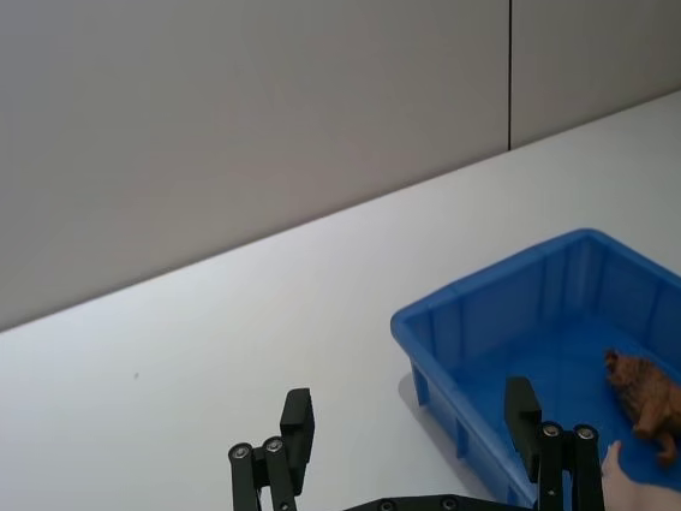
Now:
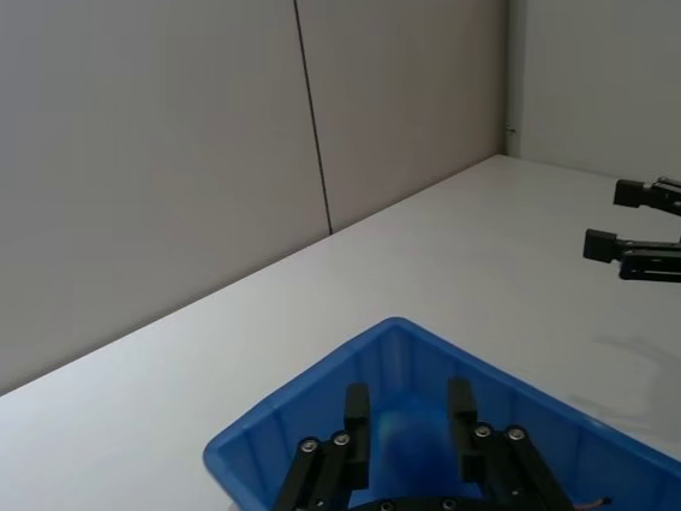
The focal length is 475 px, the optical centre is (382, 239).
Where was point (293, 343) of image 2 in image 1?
[467, 247]
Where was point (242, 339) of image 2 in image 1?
[417, 237]
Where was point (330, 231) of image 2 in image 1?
[510, 147]
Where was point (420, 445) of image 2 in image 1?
[599, 363]
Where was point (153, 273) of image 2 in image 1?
[341, 166]
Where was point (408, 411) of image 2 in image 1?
[588, 329]
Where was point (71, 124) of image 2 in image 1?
[287, 12]
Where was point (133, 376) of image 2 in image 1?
[320, 255]
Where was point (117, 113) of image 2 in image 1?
[325, 3]
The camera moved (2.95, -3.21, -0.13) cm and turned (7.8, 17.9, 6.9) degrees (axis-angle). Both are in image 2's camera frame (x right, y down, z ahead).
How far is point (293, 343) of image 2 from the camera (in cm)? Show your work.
Same point in image 1: (467, 247)
Lens distortion: small
Corrected for the turn = (467, 247) rotated by (-7.8, -17.9, -6.9) degrees = (322, 311)
Parallax in y = 311 - 343 = -32 px
Pixels from centre = 311 - 239 = 72 px
Depth = (focal length * move down - pixels from centre * move ahead) / parallax = (475 * (-3.21) - 72 * (-0.13)) / (-32) = (-1524.75 - (-9.36)) / (-32) = -1515.39 / (-32) = 47.4 cm
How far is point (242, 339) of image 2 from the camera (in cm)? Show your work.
Same point in image 1: (417, 237)
Lens distortion: small
Corrected for the turn = (417, 237) rotated by (-7.8, -17.9, -6.9) degrees = (270, 308)
Parallax in y = 308 - 339 = -31 px
Pixels from centre = 308 - 239 = 69 px
Depth = (focal length * move down - pixels from centre * move ahead) / parallax = (475 * (-3.21) - 69 * (-0.13)) / (-31) = (-1524.75 - (-8.97)) / (-31) = -1515.78 / (-31) = 48.9 cm
